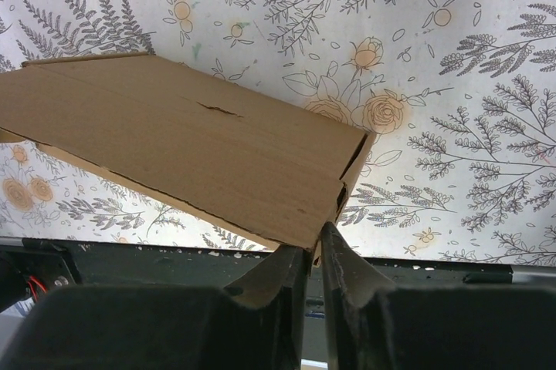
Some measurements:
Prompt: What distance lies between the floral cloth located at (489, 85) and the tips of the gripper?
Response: Roughly 14.1 cm

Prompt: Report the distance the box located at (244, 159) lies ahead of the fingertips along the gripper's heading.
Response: Roughly 2.0 cm

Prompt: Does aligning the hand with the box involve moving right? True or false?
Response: False

